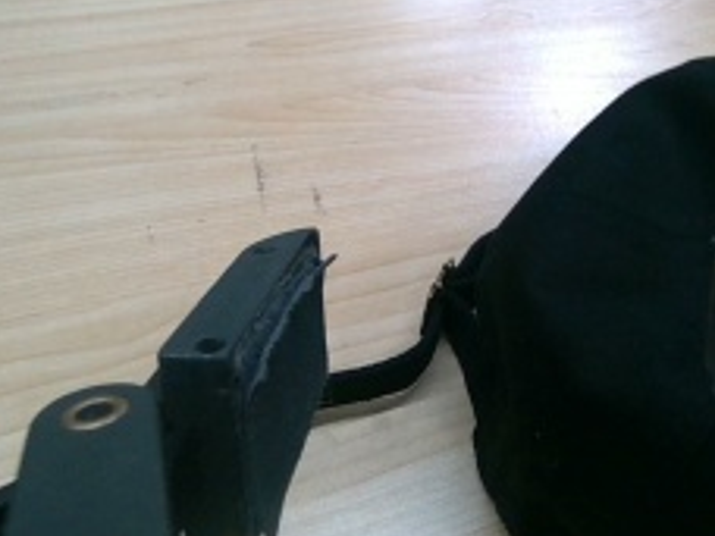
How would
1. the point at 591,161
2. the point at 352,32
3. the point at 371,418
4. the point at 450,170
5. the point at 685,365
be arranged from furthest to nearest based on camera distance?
the point at 352,32, the point at 450,170, the point at 371,418, the point at 591,161, the point at 685,365

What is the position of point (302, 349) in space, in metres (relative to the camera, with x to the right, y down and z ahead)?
(-0.007, 0.010, 0.091)

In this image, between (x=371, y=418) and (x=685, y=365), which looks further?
(x=371, y=418)

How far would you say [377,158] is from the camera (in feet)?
0.941

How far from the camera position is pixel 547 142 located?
0.293 m

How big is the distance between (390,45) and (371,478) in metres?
0.228

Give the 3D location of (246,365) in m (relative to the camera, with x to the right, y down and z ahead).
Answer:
(-0.011, 0.010, 0.073)

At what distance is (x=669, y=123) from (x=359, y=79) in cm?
17.1

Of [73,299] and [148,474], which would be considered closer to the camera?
[148,474]

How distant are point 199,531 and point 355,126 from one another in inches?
9.55

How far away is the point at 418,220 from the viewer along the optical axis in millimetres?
263

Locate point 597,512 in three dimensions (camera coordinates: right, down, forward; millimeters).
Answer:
(54, 55, 148)

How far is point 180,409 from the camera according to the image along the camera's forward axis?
0.072 metres

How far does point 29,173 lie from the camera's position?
0.284 m

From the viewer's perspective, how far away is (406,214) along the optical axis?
26.6cm

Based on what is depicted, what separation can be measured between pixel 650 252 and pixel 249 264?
0.113m

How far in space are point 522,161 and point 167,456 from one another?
0.805ft

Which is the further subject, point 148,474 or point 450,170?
point 450,170

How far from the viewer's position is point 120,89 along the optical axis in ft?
1.052

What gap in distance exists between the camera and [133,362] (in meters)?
0.226

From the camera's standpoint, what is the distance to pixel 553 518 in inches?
6.40

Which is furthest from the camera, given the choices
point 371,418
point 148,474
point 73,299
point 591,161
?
point 73,299

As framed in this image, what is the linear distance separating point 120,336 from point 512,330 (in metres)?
0.132
